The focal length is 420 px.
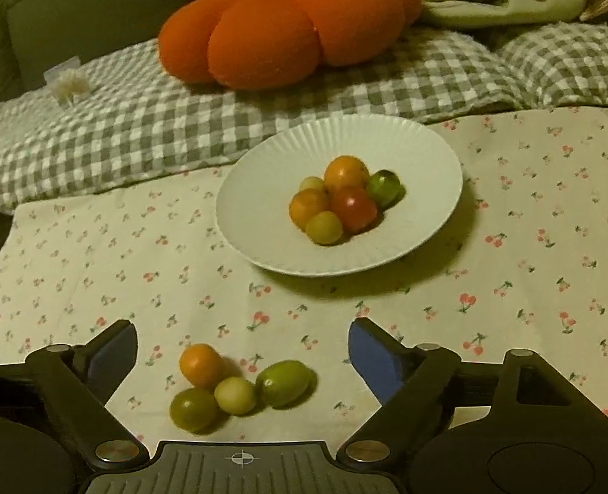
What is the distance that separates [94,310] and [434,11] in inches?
23.15

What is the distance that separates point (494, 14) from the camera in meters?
0.499

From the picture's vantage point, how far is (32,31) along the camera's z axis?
2.834ft

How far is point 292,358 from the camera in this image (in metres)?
0.285

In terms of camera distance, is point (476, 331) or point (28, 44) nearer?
point (476, 331)

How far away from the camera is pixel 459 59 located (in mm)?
462

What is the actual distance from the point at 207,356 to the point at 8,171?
0.492 meters

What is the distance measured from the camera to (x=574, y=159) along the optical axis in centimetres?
35.0

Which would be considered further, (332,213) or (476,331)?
(332,213)

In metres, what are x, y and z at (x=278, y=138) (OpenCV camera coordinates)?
(-0.024, -0.110, 0.422)

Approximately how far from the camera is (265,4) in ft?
1.382

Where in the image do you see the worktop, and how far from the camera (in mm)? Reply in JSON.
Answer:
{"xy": [558, 229], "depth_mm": 303}

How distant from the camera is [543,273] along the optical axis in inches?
11.06

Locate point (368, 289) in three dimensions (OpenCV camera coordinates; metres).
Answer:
(0.047, 0.031, 0.309)

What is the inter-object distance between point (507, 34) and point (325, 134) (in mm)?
372

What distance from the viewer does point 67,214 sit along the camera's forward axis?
1.605 feet

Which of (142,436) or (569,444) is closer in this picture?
(569,444)

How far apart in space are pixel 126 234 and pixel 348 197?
245mm
